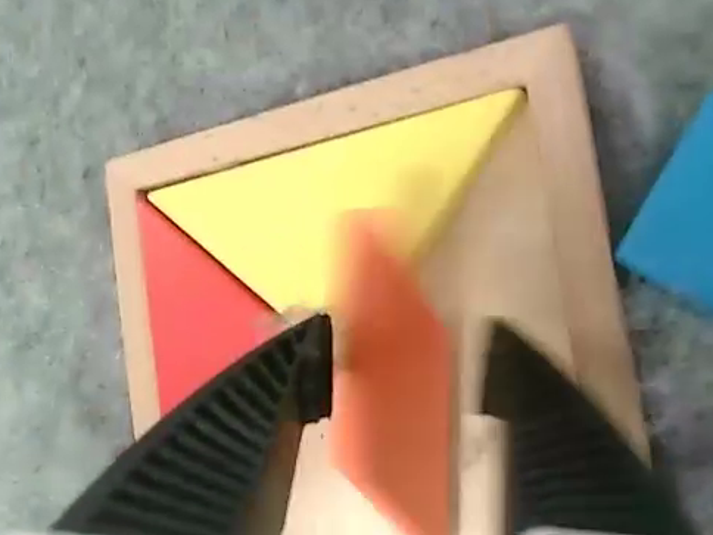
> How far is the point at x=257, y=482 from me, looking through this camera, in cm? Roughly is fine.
Approx. 9 centimetres
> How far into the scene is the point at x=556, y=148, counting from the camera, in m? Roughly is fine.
Approx. 0.13 metres
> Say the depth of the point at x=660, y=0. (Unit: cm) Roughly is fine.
Approx. 12 centimetres
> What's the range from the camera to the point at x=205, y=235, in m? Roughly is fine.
Approx. 0.16 metres
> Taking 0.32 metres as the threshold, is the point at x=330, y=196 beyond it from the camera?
No
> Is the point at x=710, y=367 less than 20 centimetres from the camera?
Yes
